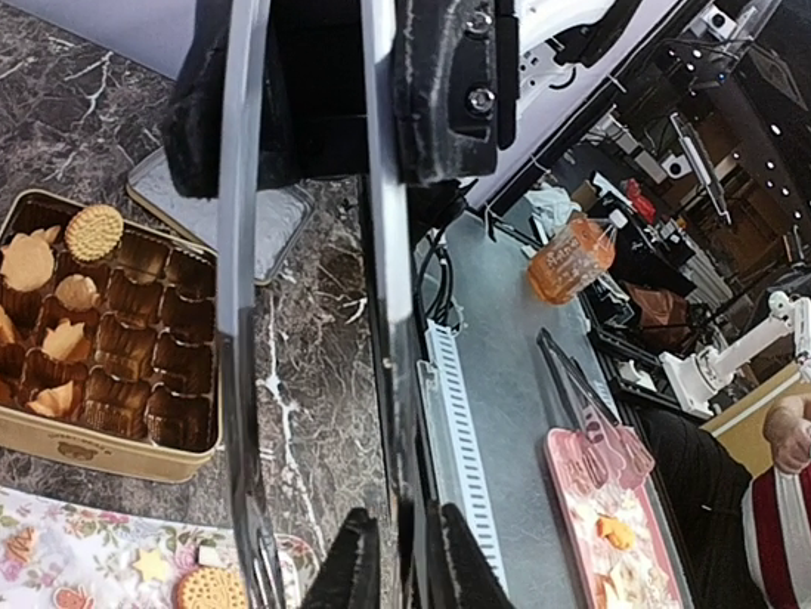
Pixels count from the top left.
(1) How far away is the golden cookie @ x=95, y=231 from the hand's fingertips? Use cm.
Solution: From the fingertips, the distance to the golden cookie @ x=95, y=231 comes to 33.2 centimeters.
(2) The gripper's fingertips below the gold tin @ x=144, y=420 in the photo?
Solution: Yes.
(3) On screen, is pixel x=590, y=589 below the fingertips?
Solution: Yes.
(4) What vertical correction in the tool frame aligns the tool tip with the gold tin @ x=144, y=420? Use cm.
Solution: In the tool frame, the vertical correction needed to align with the gold tin @ x=144, y=420 is 12.4 centimeters down.
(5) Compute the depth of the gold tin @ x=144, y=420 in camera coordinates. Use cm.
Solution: The photo places the gold tin @ x=144, y=420 at a depth of 28.5 centimeters.
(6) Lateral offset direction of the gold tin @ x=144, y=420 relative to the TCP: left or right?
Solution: To grasp the gold tin @ x=144, y=420, the jaws have to slide left.
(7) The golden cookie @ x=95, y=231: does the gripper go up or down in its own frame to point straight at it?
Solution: In the gripper's frame, pointing straight at the golden cookie @ x=95, y=231 requires the gripper to move down.
